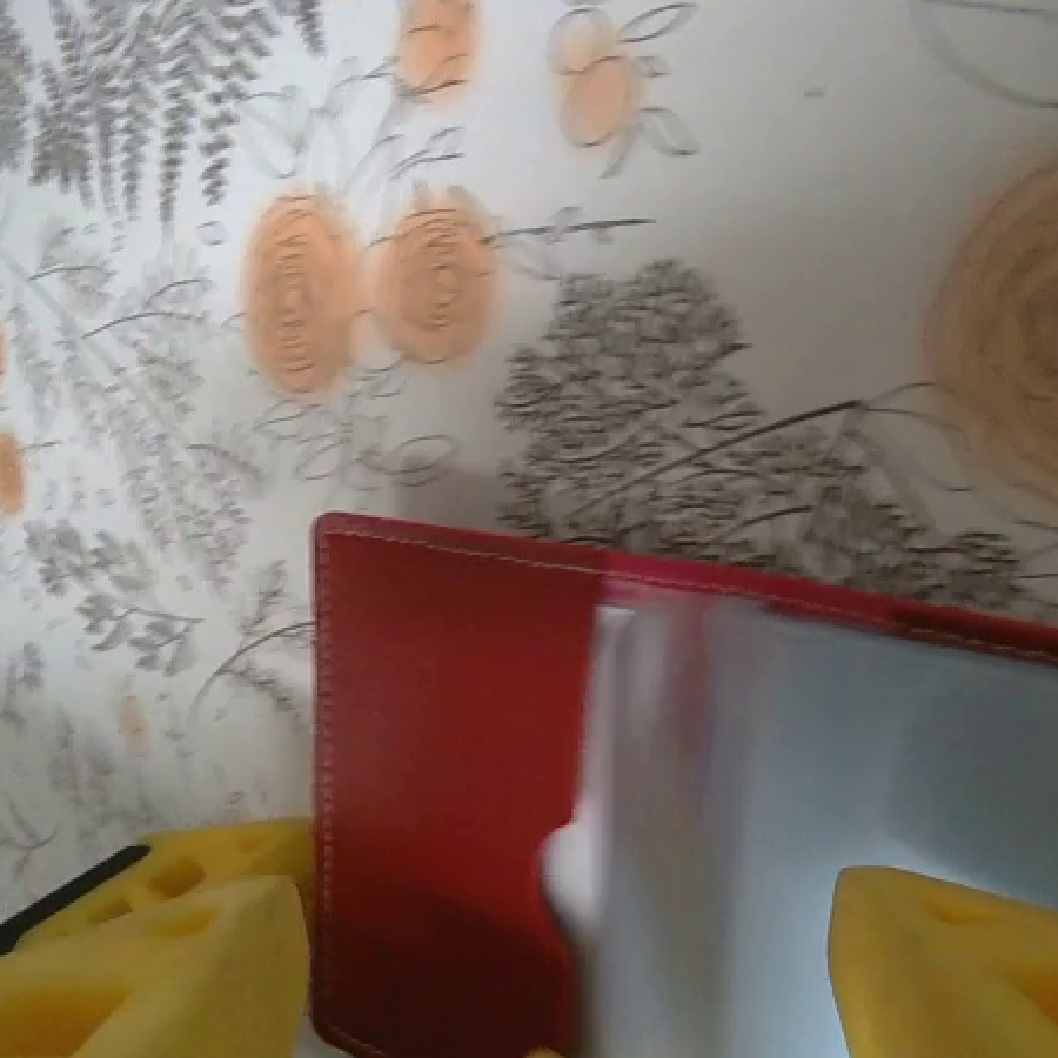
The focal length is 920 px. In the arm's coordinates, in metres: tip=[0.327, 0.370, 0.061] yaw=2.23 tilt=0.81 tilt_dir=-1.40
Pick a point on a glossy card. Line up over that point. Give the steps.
Glossy card: at (927, 779)
Spot straight below the gripper: (747, 818)
Gap right in the picture ≈ 0.022 m
Gap up in the picture ≈ 0.009 m
Picture right, in the arm's axes = (cos(yaw), sin(yaw)) = (cos(2.23), sin(2.23)) = (-0.612, 0.790)
Picture up, in the arm's axes = (-sin(yaw), cos(yaw)) = (-0.790, -0.612)
Move = gap right × picture right + gap up × picture up = 0.022 × (-0.612, 0.790) + 0.009 × (-0.790, -0.612) = (-0.021, 0.012) m
Goal = tip + move = (0.327, 0.370) + (-0.021, 0.012) = (0.306, 0.382) m
Length of the move = √((-0.021)² + 0.012²) = 0.024 m
Already lined up (within 0.02 m)? 0.024 ≥ 0.02, so no
